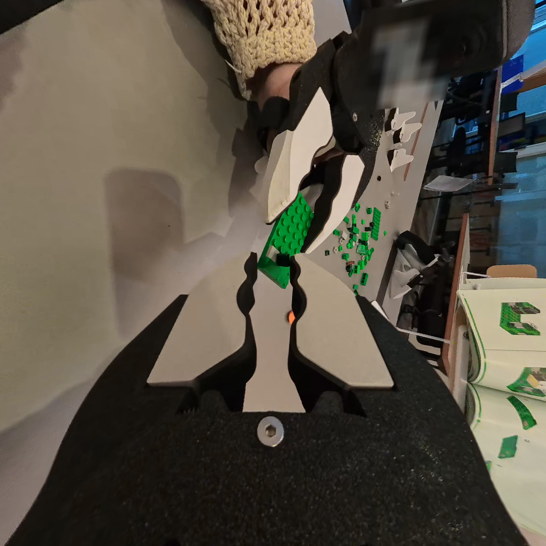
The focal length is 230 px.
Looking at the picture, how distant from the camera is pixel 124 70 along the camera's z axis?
15.7cm

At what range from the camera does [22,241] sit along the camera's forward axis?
0.128 metres

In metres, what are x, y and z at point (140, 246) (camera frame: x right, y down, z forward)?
(-0.099, -0.020, 0.171)

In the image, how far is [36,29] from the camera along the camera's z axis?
0.127 metres

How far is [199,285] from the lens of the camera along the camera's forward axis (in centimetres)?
9.9

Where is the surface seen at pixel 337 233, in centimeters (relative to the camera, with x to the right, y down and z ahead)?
(10.7, -6.4, 37.7)

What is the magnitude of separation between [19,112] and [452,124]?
6059 mm

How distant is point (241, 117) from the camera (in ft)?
0.752

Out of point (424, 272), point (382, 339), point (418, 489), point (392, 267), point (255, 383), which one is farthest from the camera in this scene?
point (392, 267)

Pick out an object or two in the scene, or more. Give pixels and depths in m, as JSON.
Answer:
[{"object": "booklet", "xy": [508, 354], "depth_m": 0.330}, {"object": "desk", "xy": [88, 118], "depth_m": 0.145}, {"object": "green plate", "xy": [291, 229], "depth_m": 0.154}]

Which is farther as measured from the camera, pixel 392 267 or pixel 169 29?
pixel 392 267

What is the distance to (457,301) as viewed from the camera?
40.6 centimetres

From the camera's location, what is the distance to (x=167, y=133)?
17.9 cm

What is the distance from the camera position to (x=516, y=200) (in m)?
4.064

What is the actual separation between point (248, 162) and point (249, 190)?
0.028 metres

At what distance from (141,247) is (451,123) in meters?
5.987

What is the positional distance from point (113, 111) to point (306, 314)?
7.30 inches

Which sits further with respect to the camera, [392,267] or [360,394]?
[392,267]
